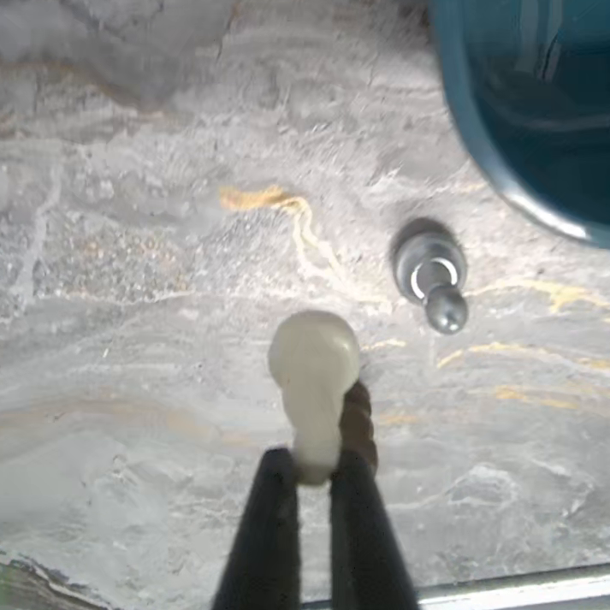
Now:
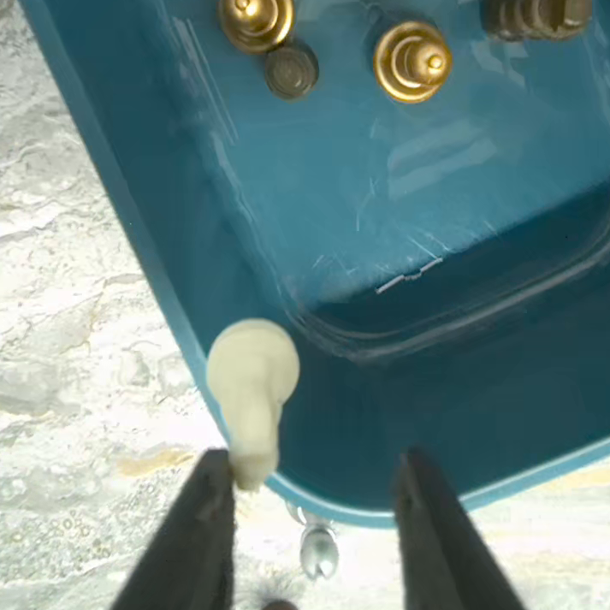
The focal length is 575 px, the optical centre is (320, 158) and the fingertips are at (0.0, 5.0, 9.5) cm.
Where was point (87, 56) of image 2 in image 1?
out of view
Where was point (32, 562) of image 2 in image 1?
[101, 277]
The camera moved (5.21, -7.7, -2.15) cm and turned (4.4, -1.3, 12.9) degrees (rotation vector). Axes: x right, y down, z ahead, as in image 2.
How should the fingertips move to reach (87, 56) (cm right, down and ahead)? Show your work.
Same point in image 1: out of view, so can't triangulate
Depth by eye: about 14.2 cm
Right of the camera = (x - centre x) * depth / focal length = (87 - 320) * 14.2 / 575 = -5.8 cm
Down from the camera = (y - centre y) * depth / focal length = (56 - 158) * 14.2 / 575 = -2.5 cm
Offset = (right, down, depth) - fingertips = (-5.8, -2.5, 14.2) - (0.0, 5.0, 9.5) = (-5.8, -7.5, 4.7) cm
If I closed now, would that point be between the fingertips? no
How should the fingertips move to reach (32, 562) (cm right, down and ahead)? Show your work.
Same point in image 1: (101, 277)
Lens distortion: small, but non-square pixels can throw off triangulation
Depth by eye: about 22.5 cm
Right of the camera: about -11.3 cm
Down from the camera: about 14.9 cm
Offset = (right, down, depth) - fingertips = (-11.3, 14.9, 22.5) - (0.0, 5.0, 9.5) = (-11.3, 9.9, 13.0) cm
If I closed now, would that point be between the fingertips? no
